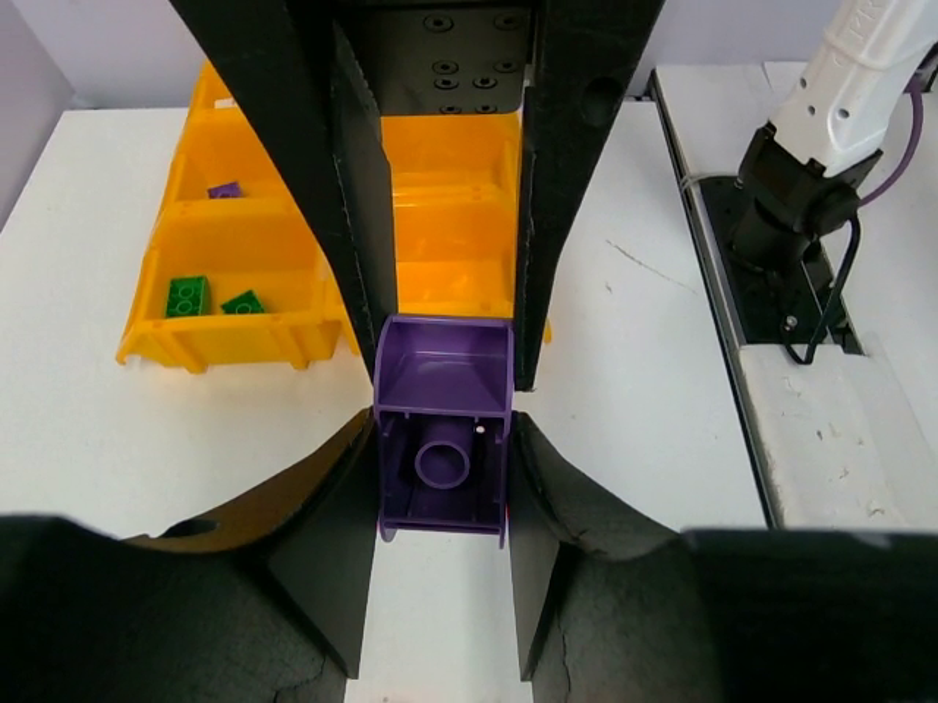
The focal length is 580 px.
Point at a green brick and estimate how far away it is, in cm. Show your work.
Pixel: (186, 299)
Opposite edges: (167, 297), (208, 297)
Apparent span = 208 − 167 = 41 px
True span ≈ 3.8 cm
Depth = focal length × true span / apparent span = 580 × 3.8 / 41 = 53.8 cm
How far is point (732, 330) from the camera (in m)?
0.508
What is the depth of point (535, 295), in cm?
13.2
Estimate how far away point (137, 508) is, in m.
0.435
